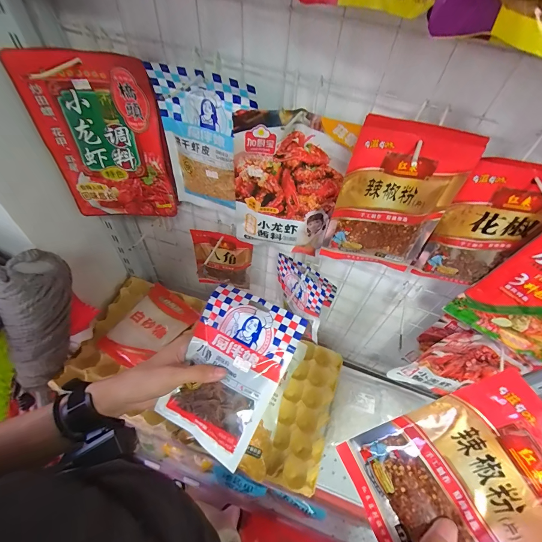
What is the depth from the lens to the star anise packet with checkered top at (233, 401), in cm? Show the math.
Opposite edges: (264, 299), (195, 439)
True size parallel to the image plane ≈ 19.4 cm
Apparent size = √((264 − 195)² + (439 − 299)²) = 156 px
Focal length ≈ 290 px
Depth = focal length × true size ÷ apparent size = 290 × 19.4 ÷ 156 = 36.1 cm
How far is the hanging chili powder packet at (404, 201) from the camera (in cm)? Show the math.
Opposite edges: (437, 125), (390, 266)
True size parallel to the image plane ≈ 18.4 cm
Apparent size = √((437 − 390)² + (266 − 125)²) = 149 px
Depth = focal length × true size ÷ apparent size = 290 × 18.4 ÷ 149 = 35.8 cm
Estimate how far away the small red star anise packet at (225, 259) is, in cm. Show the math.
Opposite edges: (193, 250), (253, 250)
True size parallel to the image plane ≈ 13.1 cm
Apparent size = 253 − 193 = 60 px
Depth = focal length × true size ÷ apparent size = 290 × 13.1 ÷ 60 = 63.3 cm
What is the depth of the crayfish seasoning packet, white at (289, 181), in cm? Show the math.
Opposite edges: (301, 109), (301, 250)
True size parallel to the image plane ≈ 21.6 cm
Apparent size = 250 − 109 = 141 px
Depth = focal length × true size ÷ apparent size = 290 × 21.6 ÷ 141 = 44.4 cm
